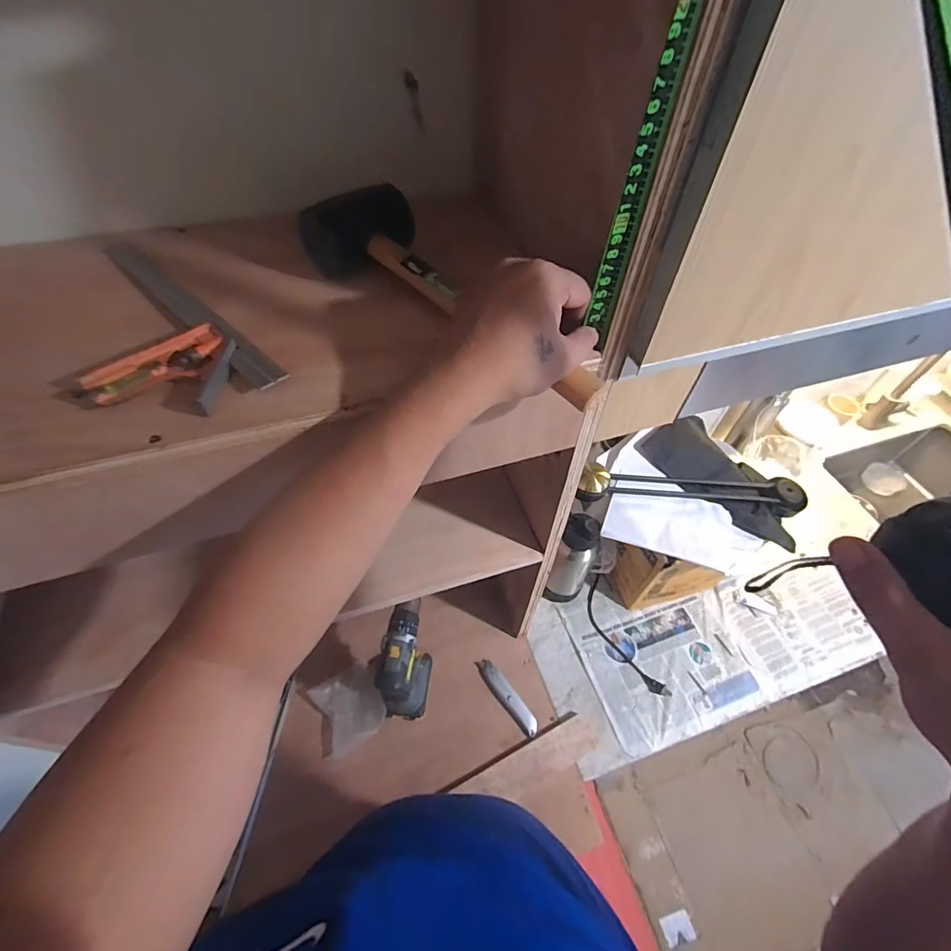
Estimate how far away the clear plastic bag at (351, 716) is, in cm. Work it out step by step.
Opposite edges: (333, 677), (359, 745)
Real size parallel to the image plane ≈ 13.4 cm
Apparent size = √((359 − 333)² + (745 − 677)²) = 73 px
Focal length ≈ 450 px
Distance from the camera = focal length × real size / apparent size = 450 × 13.4 / 73 = 82.6 cm
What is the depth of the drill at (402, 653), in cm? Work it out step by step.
Opposite edges: (405, 602), (405, 719)
Real size parallel to the image plane ≈ 20.2 cm
Apparent size = 719 − 602 = 117 px
Distance from the camera = focal length × real size / apparent size = 450 × 20.2 / 117 = 77.7 cm
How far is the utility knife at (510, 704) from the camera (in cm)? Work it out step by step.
Opposite edges: (479, 661), (536, 734)
Real size parallel to the image plane ≈ 17.4 cm
Apparent size = √((536 − 479)² + (734 − 661)²) = 93 px
Distance from the camera = focal length × real size / apparent size = 450 × 17.4 / 93 = 84.2 cm
